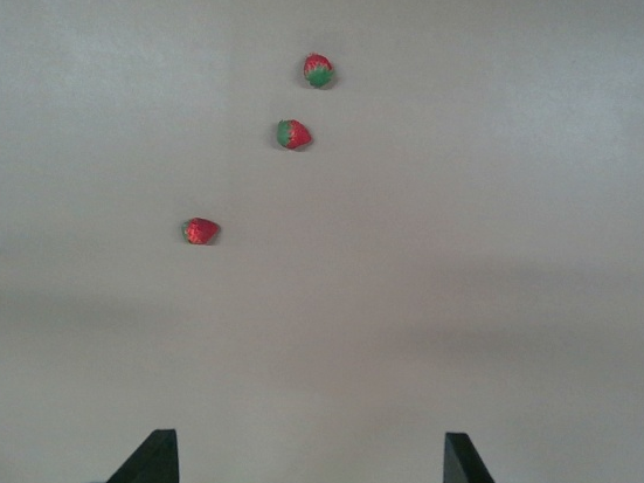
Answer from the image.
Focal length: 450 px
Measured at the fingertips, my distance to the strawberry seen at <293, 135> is 16.0 in.
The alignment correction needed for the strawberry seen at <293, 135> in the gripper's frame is 1.7 in left and 7.0 in up.
